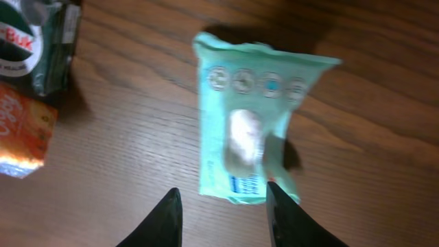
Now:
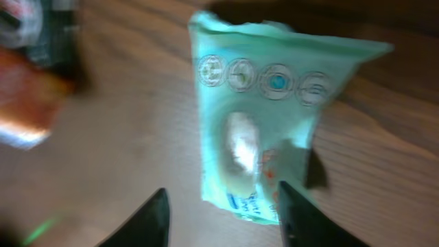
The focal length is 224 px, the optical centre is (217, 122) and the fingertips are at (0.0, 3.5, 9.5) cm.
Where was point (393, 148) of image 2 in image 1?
[339, 147]
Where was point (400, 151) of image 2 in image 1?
[343, 149]
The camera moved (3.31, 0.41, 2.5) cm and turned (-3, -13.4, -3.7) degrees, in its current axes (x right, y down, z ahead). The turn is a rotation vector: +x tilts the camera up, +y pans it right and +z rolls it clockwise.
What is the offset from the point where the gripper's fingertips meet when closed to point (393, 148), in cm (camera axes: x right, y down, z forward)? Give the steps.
Match in image 1: (339, 147)
Lens distortion: small
With the camera's turn undone = (339, 147) rotated by (3, 13.4, 3.7) degrees = (415, 150)
Shift in x = 415 - 393 = 22 px
Pixels from centre = 415 - 217 = 198 px
Depth = (focal length × move right - pixels from centre × move ahead) / shift = (224 × 3.31 - 198 × 2.5) / 22 = (741.44 - 495) / 22 = 246.44 / 22 = 11.2 cm
Right of the camera = (x - centre x) × depth / focal length = (393 - 217) × 11.2 / 224 = 8.8 cm
Down from the camera = (y - centre y) × depth / focal length = (148 - 122) × 11.2 / 224 = 1.3 cm
From the fingertips = (right, down, depth) - fingertips = (8.8, 1.3, 11.2) - (0.0, 3.5, 9.5) = (8.8, -2.2, 1.7) cm
Would the fingertips close on that exact spot? no
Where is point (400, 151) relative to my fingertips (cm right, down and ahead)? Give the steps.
Match in image 1: (343, 149)
Lens distortion: small
With the camera's turn undone = (343, 149) rotated by (3, 13.4, 3.7) degrees = (421, 152)
Shift in x = 421 - 400 = 21 px
Pixels from centre = 421 - 217 = 204 px
Depth = (focal length × move right - pixels from centre × move ahead) / shift = (224 × 3.31 - 204 × 2.5) / 21 = (741.44 - 510) / 21 = 231.44 / 21 = 11.0 cm
Right of the camera = (x - centre x) × depth / focal length = (400 - 217) × 11.0 / 224 = 9.0 cm
Down from the camera = (y - centre y) × depth / focal length = (151 - 122) × 11.0 / 224 = 1.4 cm
From the fingertips = (right, down, depth) - fingertips = (9.0, 1.4, 11.0) - (0.0, 3.5, 9.5) = (9.0, -2.1, 1.5) cm
Would the fingertips close on that exact spot? no
